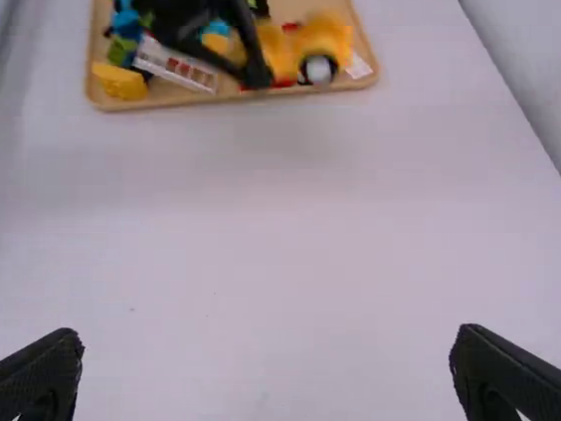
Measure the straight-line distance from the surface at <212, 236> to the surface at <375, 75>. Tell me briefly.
About 30.4 centimetres apart.
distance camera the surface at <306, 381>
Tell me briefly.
About 33.8 centimetres from the camera.
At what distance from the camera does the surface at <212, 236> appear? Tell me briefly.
39.5 centimetres, roughly.
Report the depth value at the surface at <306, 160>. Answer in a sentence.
It's roughly 44.7 centimetres from the lens.
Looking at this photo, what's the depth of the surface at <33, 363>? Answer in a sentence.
The surface at <33, 363> sits about 7.5 centimetres away.
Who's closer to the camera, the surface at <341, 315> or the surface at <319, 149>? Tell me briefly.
Should be the surface at <341, 315>.
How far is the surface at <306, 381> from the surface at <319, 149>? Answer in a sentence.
It comes to 24.9 centimetres.
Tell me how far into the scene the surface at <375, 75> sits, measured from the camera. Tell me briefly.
Roughly 51.2 centimetres from the viewpoint.
